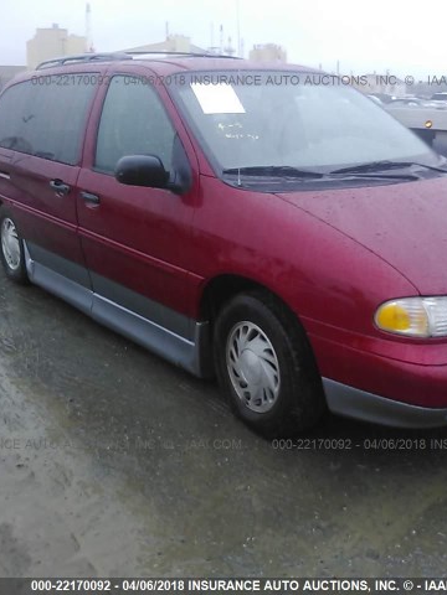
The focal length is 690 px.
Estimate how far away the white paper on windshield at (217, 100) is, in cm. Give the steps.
Edge pixels: (190, 84), (245, 112)
Physical size ~ 32.6 cm
Size in the image = sqrt((245 - 190)**2 + (112 - 84)**2) = 62 px
Depth = focal length * physical size / size in the image = 690 * 32.6 / 62 = 362.8 cm
